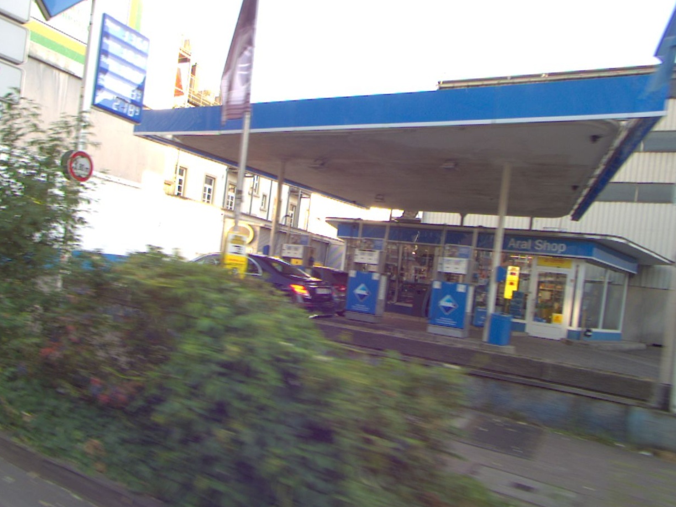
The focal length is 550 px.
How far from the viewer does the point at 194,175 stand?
35693 mm

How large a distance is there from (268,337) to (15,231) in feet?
9.64

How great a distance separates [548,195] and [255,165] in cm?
814

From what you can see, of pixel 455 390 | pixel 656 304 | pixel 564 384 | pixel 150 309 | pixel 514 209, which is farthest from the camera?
pixel 656 304

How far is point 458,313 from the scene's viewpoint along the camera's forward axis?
1231 centimetres

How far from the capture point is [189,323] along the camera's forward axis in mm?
3276

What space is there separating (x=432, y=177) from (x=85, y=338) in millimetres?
11713

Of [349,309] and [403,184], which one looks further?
[403,184]

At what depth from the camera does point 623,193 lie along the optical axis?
24435 millimetres

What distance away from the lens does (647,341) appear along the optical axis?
2354cm

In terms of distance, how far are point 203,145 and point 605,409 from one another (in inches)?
432

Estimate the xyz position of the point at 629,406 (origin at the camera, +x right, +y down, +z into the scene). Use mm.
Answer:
(3000, 1527, 5887)

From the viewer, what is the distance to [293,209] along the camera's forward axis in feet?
156

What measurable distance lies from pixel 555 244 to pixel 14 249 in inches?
655

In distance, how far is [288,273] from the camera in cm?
1204

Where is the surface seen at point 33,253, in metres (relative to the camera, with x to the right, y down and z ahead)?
(-2.72, 0.00, 4.65)

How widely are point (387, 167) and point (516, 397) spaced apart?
8721 millimetres

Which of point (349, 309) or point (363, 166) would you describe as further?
point (363, 166)

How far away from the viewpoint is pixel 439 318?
12466 mm

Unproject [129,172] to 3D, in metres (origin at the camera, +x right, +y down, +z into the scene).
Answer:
(-9.69, -3.65, 24.72)

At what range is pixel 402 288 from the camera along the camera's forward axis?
21399 mm

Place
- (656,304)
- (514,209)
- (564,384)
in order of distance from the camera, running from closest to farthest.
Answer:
(564,384)
(514,209)
(656,304)

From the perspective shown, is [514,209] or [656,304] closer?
[514,209]
